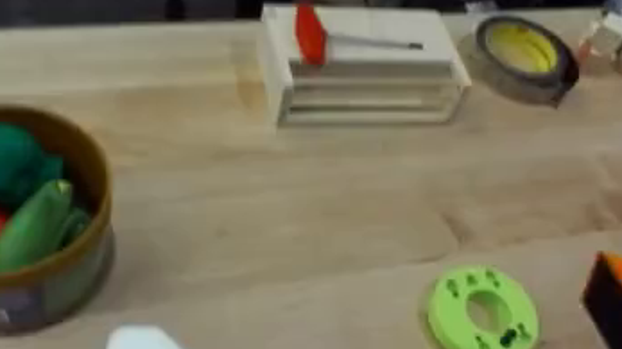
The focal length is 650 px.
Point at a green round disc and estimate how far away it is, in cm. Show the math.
Location: (493, 348)
Opposite edges: (427, 317), (536, 317)
Apparent size = 536 - 427 = 109 px
Real size ≈ 9.0 cm
Distance from the camera = focal length × real size / apparent size = 650 × 9.0 / 109 = 53.7 cm
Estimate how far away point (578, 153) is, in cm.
67.0
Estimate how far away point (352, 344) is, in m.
0.502
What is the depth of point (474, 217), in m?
0.595
